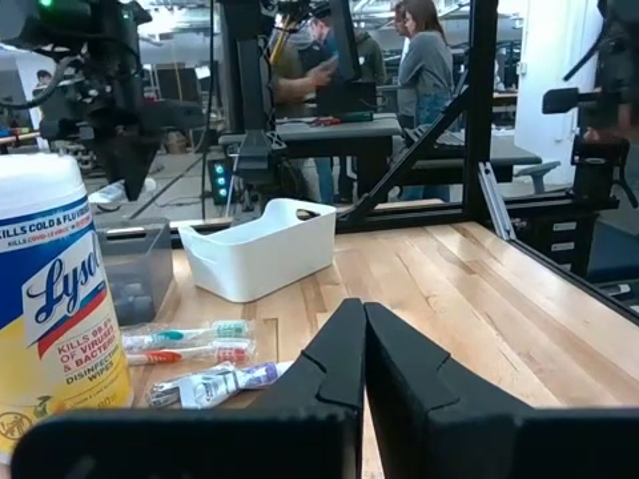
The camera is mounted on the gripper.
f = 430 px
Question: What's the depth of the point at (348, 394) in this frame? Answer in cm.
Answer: 6.2

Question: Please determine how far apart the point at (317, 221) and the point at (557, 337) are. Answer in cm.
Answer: 30.9

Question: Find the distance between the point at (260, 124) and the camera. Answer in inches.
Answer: 27.8

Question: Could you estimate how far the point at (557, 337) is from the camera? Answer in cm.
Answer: 42.8

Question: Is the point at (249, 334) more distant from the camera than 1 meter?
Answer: no

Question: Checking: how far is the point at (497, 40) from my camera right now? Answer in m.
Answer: 0.660

